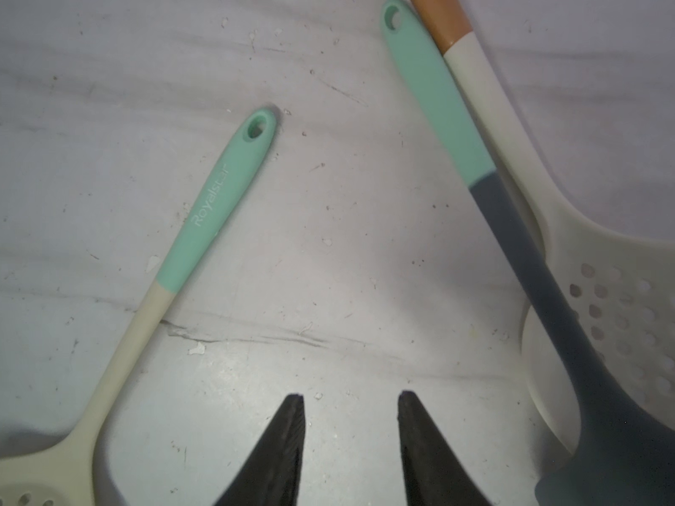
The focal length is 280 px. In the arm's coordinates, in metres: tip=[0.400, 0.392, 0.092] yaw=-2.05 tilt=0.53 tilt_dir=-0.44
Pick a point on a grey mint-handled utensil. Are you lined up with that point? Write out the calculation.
Grey mint-handled utensil: pixel (621, 462)
Where the gripper would land: (352, 348)
Error right in the picture: about 0.120 m
Error up in the picture: about -0.036 m
Picture right, in the arm's axes = (cos(yaw), sin(yaw)) = (cos(-2.05), sin(-2.05)) = (-0.461, -0.887)
Picture up, in the arm's axes = (-sin(yaw), cos(yaw)) = (0.887, -0.461)
Move = error right * picture right + error up * picture up = 0.120 * (-0.461, -0.887) + (-0.036) * (0.887, -0.461) = (-0.087, -0.090) m
New position = tip + move = (0.400, 0.392) + (-0.087, -0.090) = (0.313, 0.302) m
Distance to move = sqrt((-0.087)^2 + (-0.090)^2) = 0.125 m
Lined up (within 0.02 m)? 0.125 >= 0.02, so no
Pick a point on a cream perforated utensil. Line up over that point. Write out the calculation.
Cream perforated utensil: pixel (44, 478)
Where the gripper would land: (352, 348)
Error right in the picture: about -0.179 m
Error up in the picture: about -0.073 m
Picture right, in the arm's axes = (cos(yaw), sin(yaw)) = (cos(-2.05), sin(-2.05)) = (-0.461, -0.887)
Picture up, in the arm's axes = (-sin(yaw), cos(yaw)) = (0.887, -0.461)
Move = error right * picture right + error up * picture up = -0.179 * (-0.461, -0.887) + (-0.073) * (0.887, -0.461) = (0.018, 0.192) m
New position = tip + move = (0.400, 0.392) + (0.018, 0.192) = (0.418, 0.584) m
Distance to move = sqrt(0.018^2 + 0.192^2) = 0.193 m
Lined up before moving (within 0.02 m)? 0.193 >= 0.02, so no
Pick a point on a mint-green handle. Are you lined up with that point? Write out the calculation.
Mint-green handle: pixel (233, 173)
Where the gripper would land: (352, 348)
Error right in the picture: about -0.066 m
Error up in the picture: about 0.092 m
Picture right, in the arm's axes = (cos(yaw), sin(yaw)) = (cos(-2.05), sin(-2.05)) = (-0.461, -0.887)
Picture up, in the arm's axes = (-sin(yaw), cos(yaw)) = (0.887, -0.461)
Move = error right * picture right + error up * picture up = -0.066 * (-0.461, -0.887) + 0.092 * (0.887, -0.461) = (0.112, 0.016) m
New position = tip + move = (0.400, 0.392) + (0.112, 0.016) = (0.512, 0.408) m
Distance to move = sqrt(0.112^2 + 0.016^2) = 0.113 m
Lined up (within 0.02 m)? 0.113 >= 0.02, so no
